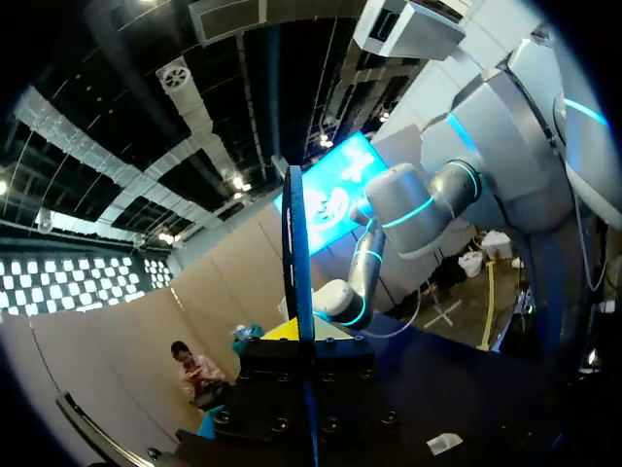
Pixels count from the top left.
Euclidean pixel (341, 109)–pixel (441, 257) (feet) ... 20.2
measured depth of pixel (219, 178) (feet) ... 20.7
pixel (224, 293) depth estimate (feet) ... 7.5
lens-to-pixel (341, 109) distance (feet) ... 20.0
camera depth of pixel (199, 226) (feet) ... 24.0
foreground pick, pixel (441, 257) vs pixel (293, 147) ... pixel (441, 257)
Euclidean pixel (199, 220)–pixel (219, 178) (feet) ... 6.4
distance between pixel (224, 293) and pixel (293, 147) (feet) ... 20.1
